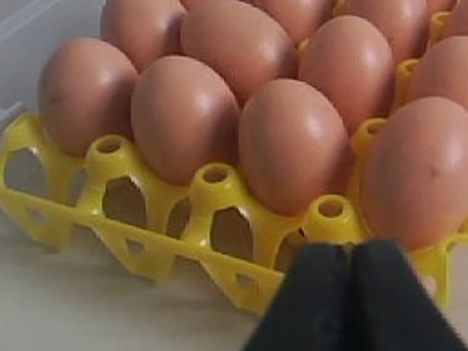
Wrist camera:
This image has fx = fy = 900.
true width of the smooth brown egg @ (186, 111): 4.1 centimeters
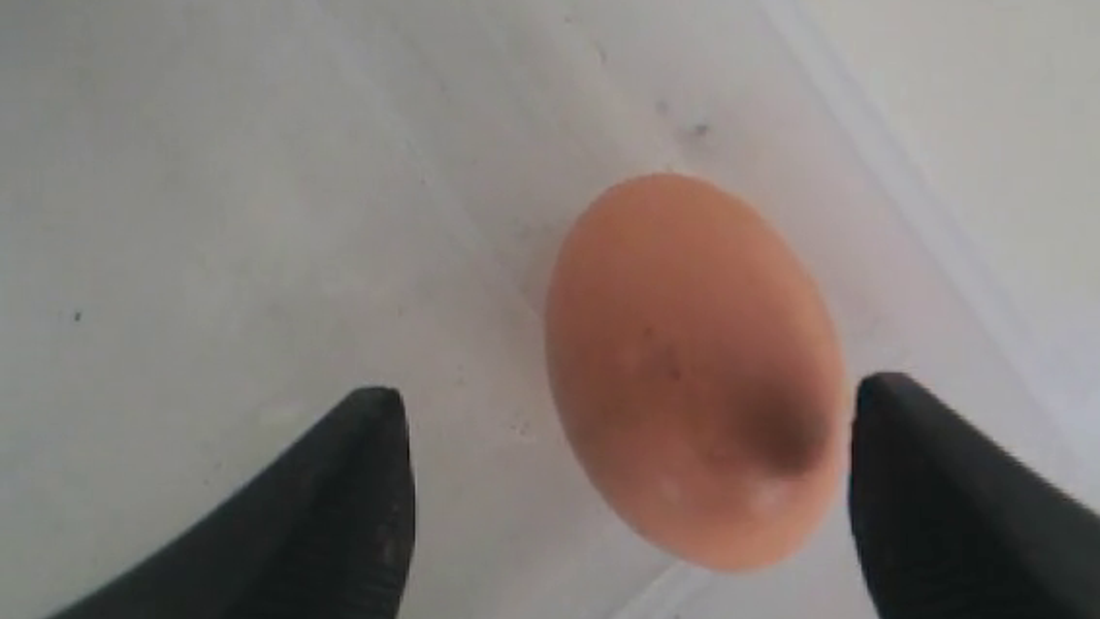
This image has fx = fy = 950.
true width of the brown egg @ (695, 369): 4.3 centimeters
